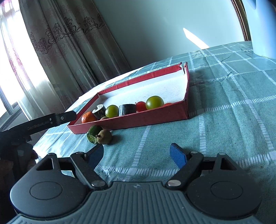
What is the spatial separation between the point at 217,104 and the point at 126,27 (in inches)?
50.15

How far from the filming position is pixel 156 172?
0.143 m

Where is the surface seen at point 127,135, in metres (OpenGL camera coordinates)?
(-0.016, -0.038, -0.232)

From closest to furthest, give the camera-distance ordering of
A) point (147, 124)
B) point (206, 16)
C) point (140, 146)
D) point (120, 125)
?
point (140, 146), point (147, 124), point (120, 125), point (206, 16)

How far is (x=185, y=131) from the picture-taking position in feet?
0.575

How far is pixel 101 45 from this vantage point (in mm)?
1153

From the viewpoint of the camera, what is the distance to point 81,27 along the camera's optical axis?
3.283 feet

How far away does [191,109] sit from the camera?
8.19 inches

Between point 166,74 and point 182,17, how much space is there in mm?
835

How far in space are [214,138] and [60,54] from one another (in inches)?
45.67

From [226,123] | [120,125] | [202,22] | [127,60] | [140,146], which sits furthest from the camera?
[127,60]

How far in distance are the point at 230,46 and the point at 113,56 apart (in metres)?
1.178

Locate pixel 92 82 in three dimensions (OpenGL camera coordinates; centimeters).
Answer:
(-38.7, 28.1, -107.7)

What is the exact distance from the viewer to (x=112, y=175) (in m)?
0.167

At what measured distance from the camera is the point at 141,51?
1197 millimetres

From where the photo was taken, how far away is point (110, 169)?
0.180 m

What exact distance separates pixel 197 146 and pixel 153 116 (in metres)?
0.087

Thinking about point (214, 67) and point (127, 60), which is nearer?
point (214, 67)

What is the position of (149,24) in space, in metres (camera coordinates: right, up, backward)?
(0.121, 0.813, -0.958)

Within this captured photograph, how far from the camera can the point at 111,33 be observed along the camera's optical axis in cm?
121.8

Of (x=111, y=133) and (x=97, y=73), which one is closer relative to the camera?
(x=111, y=133)

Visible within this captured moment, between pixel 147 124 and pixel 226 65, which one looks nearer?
pixel 147 124

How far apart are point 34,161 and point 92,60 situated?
42.60 inches
